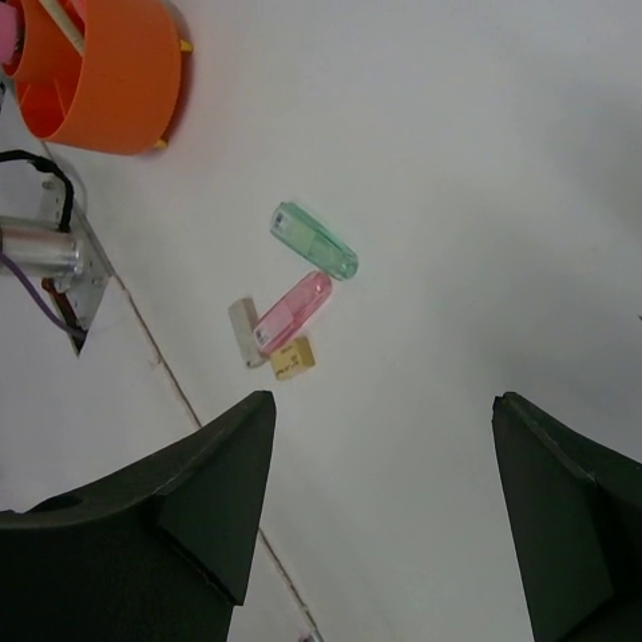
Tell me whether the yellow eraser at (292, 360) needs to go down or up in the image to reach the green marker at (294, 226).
up

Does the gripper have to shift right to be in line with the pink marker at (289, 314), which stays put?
nope

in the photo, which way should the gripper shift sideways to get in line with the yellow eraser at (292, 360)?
left

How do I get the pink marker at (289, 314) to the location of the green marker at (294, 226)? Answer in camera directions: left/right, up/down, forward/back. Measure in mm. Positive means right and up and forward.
[5, 63, -8]

